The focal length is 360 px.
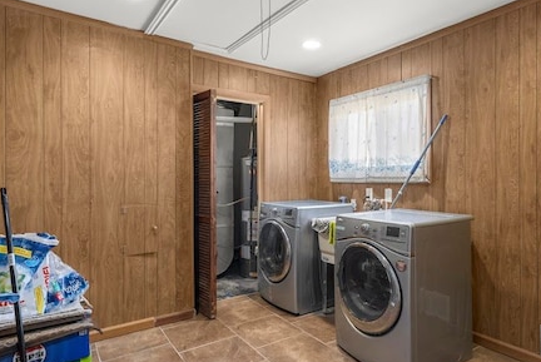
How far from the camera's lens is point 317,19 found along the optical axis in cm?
263

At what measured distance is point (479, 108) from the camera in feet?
8.14

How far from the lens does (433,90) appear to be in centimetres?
279

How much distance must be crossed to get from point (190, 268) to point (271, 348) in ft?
3.39

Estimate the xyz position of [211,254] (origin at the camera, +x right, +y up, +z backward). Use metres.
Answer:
(-0.49, -0.63, -3.14)

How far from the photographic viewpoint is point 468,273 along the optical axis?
2.31 meters

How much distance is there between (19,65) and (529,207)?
3491 mm

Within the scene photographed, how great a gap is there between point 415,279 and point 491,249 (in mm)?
844

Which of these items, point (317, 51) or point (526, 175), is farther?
point (317, 51)

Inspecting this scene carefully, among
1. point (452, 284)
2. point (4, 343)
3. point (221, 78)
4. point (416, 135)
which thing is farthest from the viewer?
point (221, 78)

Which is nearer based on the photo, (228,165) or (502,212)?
(502,212)

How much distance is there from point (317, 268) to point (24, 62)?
2696mm

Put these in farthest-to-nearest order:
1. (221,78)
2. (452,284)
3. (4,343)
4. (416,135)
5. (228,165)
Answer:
(228,165), (221,78), (416,135), (452,284), (4,343)

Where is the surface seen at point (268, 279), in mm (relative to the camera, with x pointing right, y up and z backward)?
(-4, -930, -3418)

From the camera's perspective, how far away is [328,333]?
2788 millimetres

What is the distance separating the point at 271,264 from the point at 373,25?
2250 millimetres

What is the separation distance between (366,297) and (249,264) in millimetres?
2305

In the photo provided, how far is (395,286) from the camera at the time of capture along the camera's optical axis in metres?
2.04

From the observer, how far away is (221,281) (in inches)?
170

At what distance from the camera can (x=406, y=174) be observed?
2.99m

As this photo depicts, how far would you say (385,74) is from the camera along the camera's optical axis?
3.26 m

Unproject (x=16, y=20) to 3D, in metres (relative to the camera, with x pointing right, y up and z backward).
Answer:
(-1.67, 1.07, -2.51)

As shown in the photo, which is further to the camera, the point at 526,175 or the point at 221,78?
the point at 221,78
